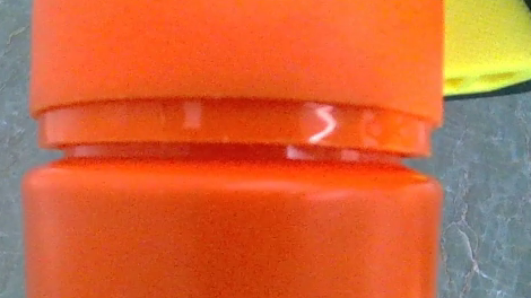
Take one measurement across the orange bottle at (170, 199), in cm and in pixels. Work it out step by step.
Real size ≈ 5.2 cm
Edge pixels: (25, 199), (440, 199)
Size in the image = 440 - 25 = 415 px
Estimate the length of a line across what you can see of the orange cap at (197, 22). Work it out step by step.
Real size ≈ 5.2 cm
Edge pixels: (34, 18), (443, 29)
Size in the image = √((443 - 34)² + (29 - 18)²) = 409 px
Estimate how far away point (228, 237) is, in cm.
4.6
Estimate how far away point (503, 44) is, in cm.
10.5
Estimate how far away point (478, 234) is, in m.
0.34
